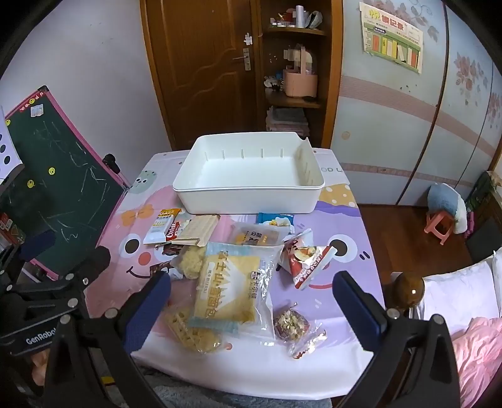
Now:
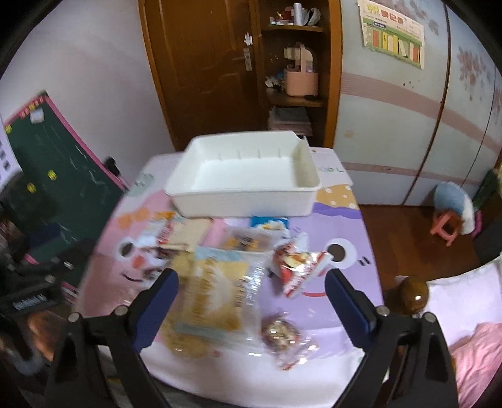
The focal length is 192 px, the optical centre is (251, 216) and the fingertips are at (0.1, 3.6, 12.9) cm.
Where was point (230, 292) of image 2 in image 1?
[244, 285]
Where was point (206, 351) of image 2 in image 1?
[219, 343]
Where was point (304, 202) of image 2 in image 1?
[308, 200]
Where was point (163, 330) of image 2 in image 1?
[175, 326]
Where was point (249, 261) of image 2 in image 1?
[260, 255]
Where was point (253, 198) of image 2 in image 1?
[258, 195]
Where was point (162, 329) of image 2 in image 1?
[173, 325]
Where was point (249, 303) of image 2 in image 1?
[262, 294]
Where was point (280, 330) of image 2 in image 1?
[291, 320]
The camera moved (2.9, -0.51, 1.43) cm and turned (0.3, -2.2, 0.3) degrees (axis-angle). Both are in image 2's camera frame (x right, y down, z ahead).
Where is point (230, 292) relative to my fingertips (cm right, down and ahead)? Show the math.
In image 1: (244, 285)
Lens distortion: small
Corrected for the turn = (244, 285) rotated by (-0.3, 2.2, -0.3) degrees = (252, 286)
Disparity in x = 252 − 230 = 22 px
Pixels from centre = 252 − 251 = 1 px
Depth = (focal length × move right − pixels from centre × move ahead) ÷ disparity = (192 × 2.9 − 1 × 1.43) ÷ 22 = (556.8 − 1.43) ÷ 22 = 555.37 ÷ 22 = 25.2 cm
Right of the camera ≈ -2.9 cm
Down from the camera ≈ 10.7 cm
From the fingertips = (right, down, depth) − fingertips = (-2.9, 10.7, 25.2) − (0.1, 3.6, 12.9) = (-3.0, 7.1, 12.3) cm
Between the fingers? no
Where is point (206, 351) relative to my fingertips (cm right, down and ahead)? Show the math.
In image 1: (219, 343)
Lens distortion: too large to triangulate
Estimated depth ≈ 23.1 cm
Right of the camera ≈ -6.8 cm
Down from the camera ≈ 20.3 cm
From the fingertips = (right, down, depth) − fingertips = (-6.8, 20.3, 23.1) − (0.1, 3.6, 12.9) = (-6.9, 16.7, 10.2) cm
Between the fingers? no
